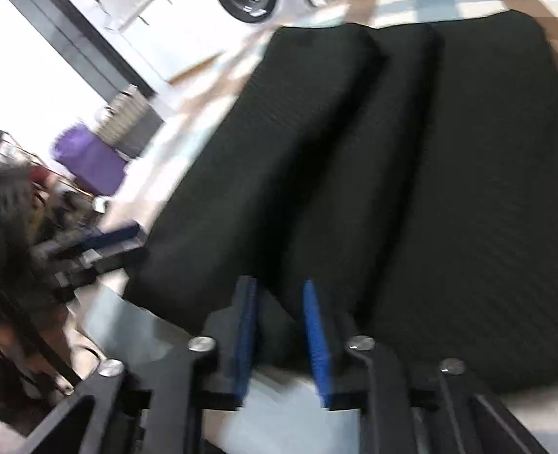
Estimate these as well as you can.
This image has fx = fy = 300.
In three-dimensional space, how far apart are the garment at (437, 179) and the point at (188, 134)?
0.387 m

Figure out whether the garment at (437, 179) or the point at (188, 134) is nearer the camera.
the garment at (437, 179)

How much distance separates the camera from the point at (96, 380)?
0.062 m

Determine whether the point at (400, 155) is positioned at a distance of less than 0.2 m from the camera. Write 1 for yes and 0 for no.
1

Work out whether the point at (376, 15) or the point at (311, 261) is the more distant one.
the point at (376, 15)

